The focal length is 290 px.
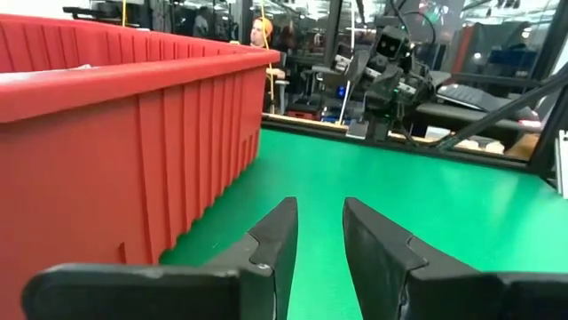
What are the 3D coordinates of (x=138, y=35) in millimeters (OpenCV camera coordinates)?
(-302, -262, 583)

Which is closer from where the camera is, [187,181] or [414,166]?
[187,181]

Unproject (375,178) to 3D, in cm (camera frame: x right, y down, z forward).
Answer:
(17.9, 3.0, 57.4)

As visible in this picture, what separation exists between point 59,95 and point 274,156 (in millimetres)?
494

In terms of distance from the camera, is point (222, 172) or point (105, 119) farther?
point (222, 172)

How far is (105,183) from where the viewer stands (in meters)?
0.205

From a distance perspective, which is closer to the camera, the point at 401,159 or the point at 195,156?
the point at 195,156

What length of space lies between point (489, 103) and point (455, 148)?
1.429 ft

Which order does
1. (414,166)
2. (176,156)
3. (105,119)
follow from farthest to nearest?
(414,166)
(176,156)
(105,119)

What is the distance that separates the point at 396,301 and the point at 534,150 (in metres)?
0.816

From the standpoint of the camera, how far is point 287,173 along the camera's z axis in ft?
1.834

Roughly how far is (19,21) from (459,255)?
0.783 meters

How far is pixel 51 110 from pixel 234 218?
28.5 cm

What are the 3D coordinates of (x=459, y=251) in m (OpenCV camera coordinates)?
(0.231, 0.117, 0.380)

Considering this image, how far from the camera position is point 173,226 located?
0.326m

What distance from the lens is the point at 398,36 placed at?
549 millimetres

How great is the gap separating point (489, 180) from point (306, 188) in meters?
0.413

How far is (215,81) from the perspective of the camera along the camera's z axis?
337 mm

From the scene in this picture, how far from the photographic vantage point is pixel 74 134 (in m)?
0.170

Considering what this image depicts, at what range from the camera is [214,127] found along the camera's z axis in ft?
1.223

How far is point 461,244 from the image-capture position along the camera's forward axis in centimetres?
39.5

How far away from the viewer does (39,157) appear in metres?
0.152

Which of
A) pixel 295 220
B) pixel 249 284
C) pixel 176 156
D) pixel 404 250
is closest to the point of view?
pixel 249 284
